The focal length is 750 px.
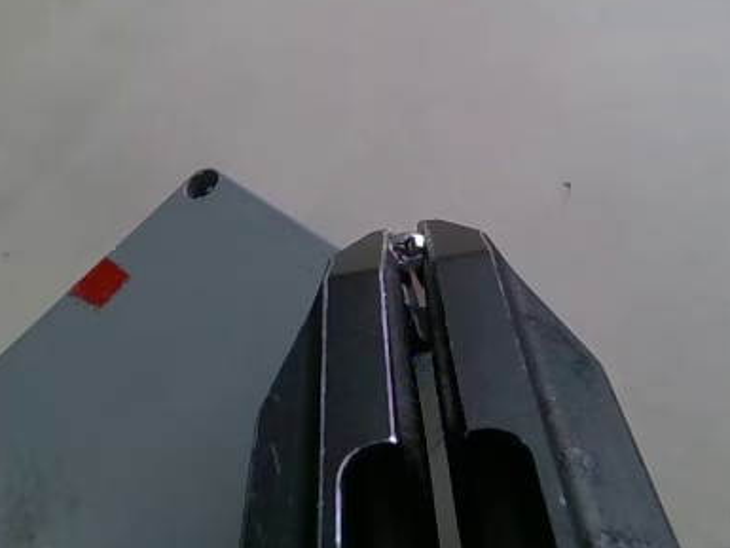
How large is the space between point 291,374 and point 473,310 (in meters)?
0.021

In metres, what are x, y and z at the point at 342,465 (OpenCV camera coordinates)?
(-0.002, 0.016, 0.063)

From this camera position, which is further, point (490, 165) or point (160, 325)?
point (490, 165)

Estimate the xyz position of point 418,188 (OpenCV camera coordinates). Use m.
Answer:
(0.014, -0.023, 0.194)

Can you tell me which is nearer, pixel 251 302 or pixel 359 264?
pixel 359 264

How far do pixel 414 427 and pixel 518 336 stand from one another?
0.014 metres

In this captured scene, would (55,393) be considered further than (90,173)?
No

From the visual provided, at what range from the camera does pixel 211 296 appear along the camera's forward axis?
0.128 metres

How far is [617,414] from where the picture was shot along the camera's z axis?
67 millimetres

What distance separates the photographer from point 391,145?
0.207m

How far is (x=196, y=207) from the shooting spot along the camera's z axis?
14.2cm

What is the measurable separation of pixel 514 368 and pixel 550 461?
0.010 meters

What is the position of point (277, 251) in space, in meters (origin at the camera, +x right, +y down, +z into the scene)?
(-0.015, -0.004, 0.132)

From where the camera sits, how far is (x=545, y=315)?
76 millimetres

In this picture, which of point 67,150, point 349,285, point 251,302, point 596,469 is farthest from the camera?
point 67,150

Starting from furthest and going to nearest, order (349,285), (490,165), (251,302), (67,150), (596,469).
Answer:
1. (67,150)
2. (490,165)
3. (251,302)
4. (349,285)
5. (596,469)

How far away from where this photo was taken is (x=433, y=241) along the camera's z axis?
0.291 ft

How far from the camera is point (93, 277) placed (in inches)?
5.37

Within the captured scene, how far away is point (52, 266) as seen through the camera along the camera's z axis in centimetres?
21.6

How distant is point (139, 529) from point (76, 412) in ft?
0.074

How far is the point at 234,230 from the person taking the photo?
0.449ft

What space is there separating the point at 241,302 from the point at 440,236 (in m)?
0.048

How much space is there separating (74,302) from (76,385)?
18mm
